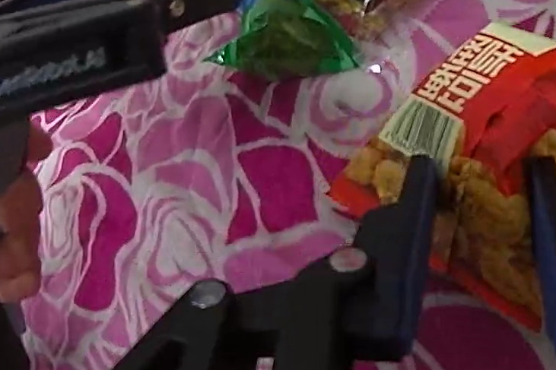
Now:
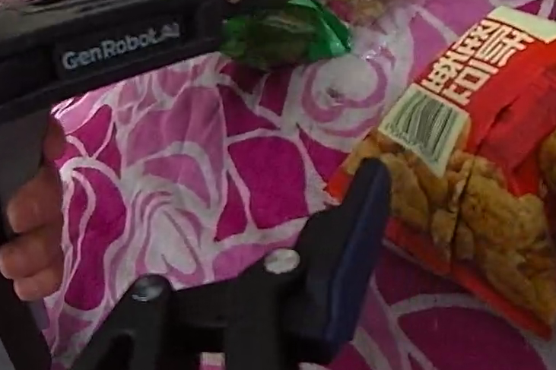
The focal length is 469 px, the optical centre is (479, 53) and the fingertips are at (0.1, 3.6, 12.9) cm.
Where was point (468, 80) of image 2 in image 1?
[461, 88]
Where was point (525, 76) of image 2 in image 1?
[515, 86]
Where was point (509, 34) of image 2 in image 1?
[501, 48]
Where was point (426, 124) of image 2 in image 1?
[426, 132]
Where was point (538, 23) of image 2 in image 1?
[528, 38]
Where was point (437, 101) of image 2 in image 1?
[434, 109]
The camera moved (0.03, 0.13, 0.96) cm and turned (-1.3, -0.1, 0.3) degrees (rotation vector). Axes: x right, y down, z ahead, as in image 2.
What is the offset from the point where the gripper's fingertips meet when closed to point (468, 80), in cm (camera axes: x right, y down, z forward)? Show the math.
Same point in image 1: (461, 88)
Lens distortion: small
Without the rotation = (461, 88) rotated by (1.3, 0.1, -0.3) degrees = (462, 77)
Parallax in x = 462 - 468 = -6 px, too small to triangulate
Estimated depth ≈ 12.0 cm
Right of the camera = (x - centre x) * depth / focal length = (468 - 479) * 12.0 / 469 = -0.3 cm
Down from the camera = (y - centre y) * depth / focal length = (80 - 53) * 12.0 / 469 = 0.7 cm
From the fingertips = (right, down, depth) - fingertips = (-0.3, 0.7, 12.0) - (0.1, 3.6, 12.9) = (-0.4, -2.9, -0.9) cm
Between the fingers? no
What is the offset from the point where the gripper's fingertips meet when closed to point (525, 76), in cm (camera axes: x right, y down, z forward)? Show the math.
Same point in image 1: (515, 86)
Lens distortion: small
Without the rotation = (515, 86) rotated by (1.3, 0.1, -0.3) degrees = (516, 75)
Parallax in x = 516 - 525 = -9 px, too small to triangulate
Estimated depth ≈ 11.3 cm
Right of the camera = (x - centre x) * depth / focal length = (525 - 479) * 11.3 / 469 = 1.1 cm
Down from the camera = (y - centre y) * depth / focal length = (76 - 53) * 11.3 / 469 = 0.6 cm
From the fingertips = (right, down, depth) - fingertips = (1.1, 0.6, 11.3) - (0.1, 3.6, 12.9) = (1.0, -3.0, -1.6) cm
Between the fingers? no
